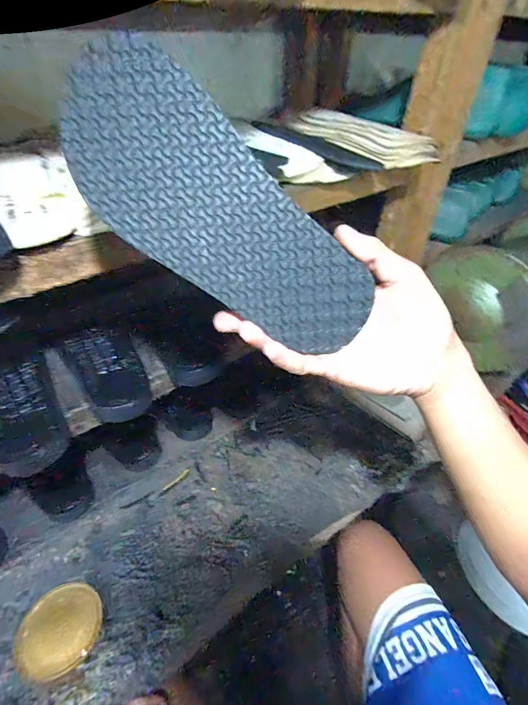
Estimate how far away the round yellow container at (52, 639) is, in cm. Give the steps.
Edge pixels: (96, 591), (20, 675)
Actual size ≈ 13.9 cm
Size in pixels = sqrt((96 - 20)^2 + (675 - 591)^2) = 113 px
Focal length ≈ 370 px
Distance = focal length * actual size / size in pixels = 370 * 13.9 / 113 = 45.5 cm
